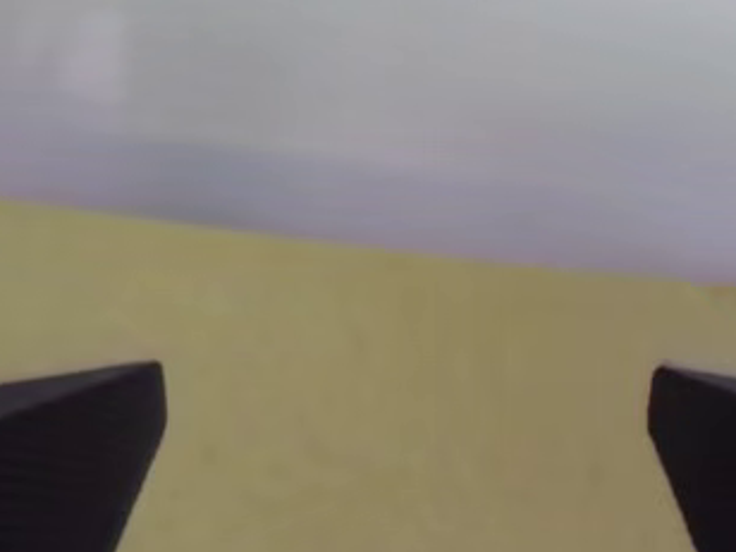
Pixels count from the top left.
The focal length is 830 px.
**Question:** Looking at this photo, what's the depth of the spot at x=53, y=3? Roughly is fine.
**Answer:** 48 centimetres

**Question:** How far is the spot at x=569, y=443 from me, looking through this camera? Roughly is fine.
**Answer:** 49 centimetres

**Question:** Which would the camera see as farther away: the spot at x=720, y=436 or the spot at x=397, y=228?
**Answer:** The spot at x=397, y=228

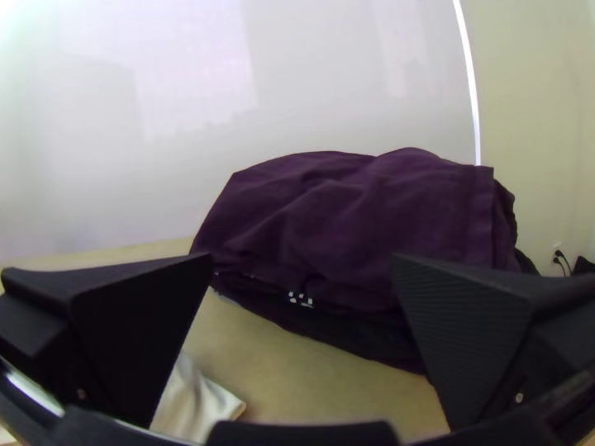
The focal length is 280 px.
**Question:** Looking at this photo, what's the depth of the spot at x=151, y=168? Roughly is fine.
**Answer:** 63 centimetres

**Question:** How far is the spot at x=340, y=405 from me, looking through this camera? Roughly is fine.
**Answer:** 19 centimetres

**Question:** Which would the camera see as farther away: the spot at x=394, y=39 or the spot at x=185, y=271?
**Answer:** The spot at x=394, y=39

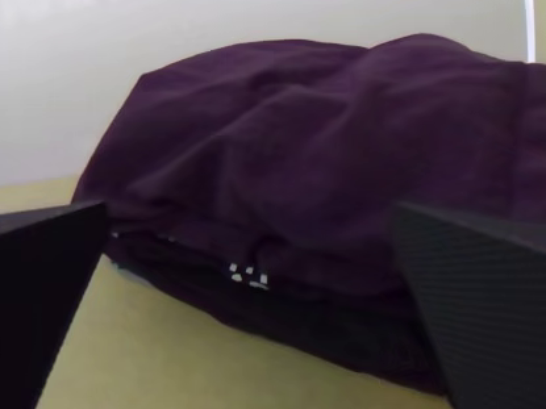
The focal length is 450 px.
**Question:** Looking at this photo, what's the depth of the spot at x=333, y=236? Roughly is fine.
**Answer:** 18 centimetres

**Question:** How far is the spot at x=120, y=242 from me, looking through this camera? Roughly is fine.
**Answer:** 31 centimetres

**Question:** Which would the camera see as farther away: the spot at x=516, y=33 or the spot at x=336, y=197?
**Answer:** The spot at x=516, y=33

